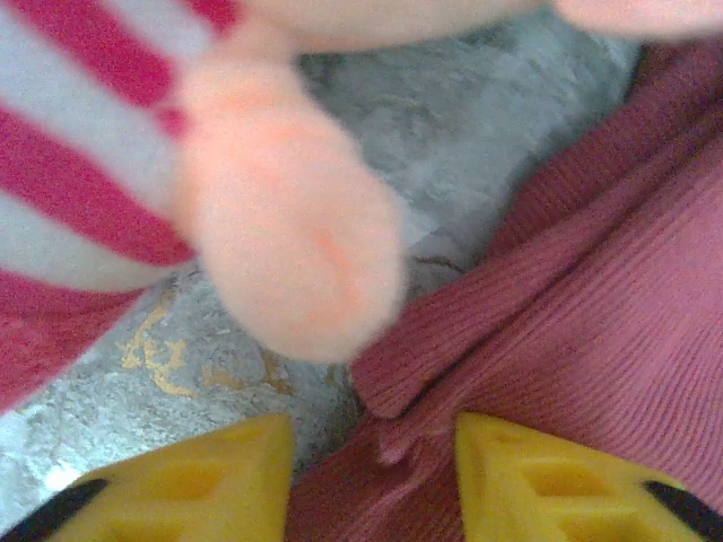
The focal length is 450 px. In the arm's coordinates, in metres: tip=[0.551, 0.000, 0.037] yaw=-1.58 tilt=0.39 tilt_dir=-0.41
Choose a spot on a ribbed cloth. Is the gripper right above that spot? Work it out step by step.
Ribbed cloth: pixel (581, 335)
Where the gripper would land: (373, 438)
Error right in the picture ~ 0.035 m
Error up in the picture ~ 0.024 m
Picture right, in the arm's axes = (cos(yaw), sin(yaw)) = (cos(-1.58), sin(-1.58)) = (-0.009, -1.000)
Picture up, in the arm's axes = (-sin(yaw), cos(yaw)) = (1.000, -0.009)
Move = error right * picture right + error up * picture up = 0.035 * (-0.009, -1.000) + 0.024 * (1.000, -0.009) = (0.024, -0.035) m
Target = tip + move = (0.551, 0.000) + (0.024, -0.035) = (0.575, -0.035) m
Length of the move = sqrt(0.024**2 + (-0.035)**2) = 0.042 m
Lined up (within 0.02 m)? 0.042 >= 0.02, so no
